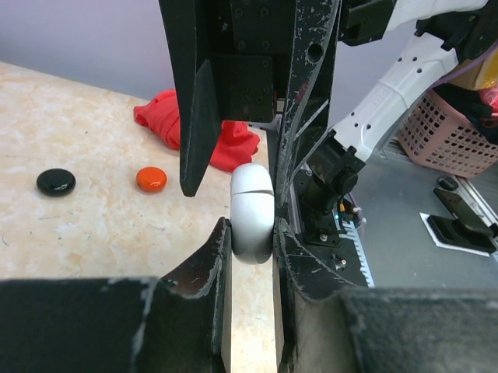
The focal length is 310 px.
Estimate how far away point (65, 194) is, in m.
0.446
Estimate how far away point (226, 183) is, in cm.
57.2
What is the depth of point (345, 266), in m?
0.502
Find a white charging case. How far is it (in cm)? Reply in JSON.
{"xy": [252, 203], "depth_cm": 13.0}
